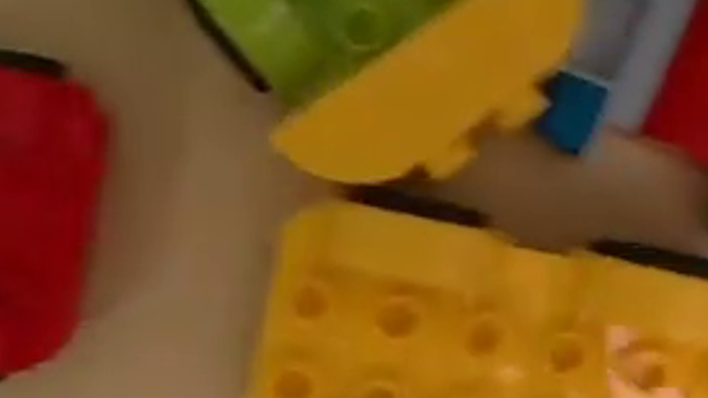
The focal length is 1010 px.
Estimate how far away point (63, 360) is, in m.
0.208
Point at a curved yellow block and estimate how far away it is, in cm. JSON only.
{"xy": [430, 71], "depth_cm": 17.8}
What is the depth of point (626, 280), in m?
0.186
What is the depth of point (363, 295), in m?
0.188
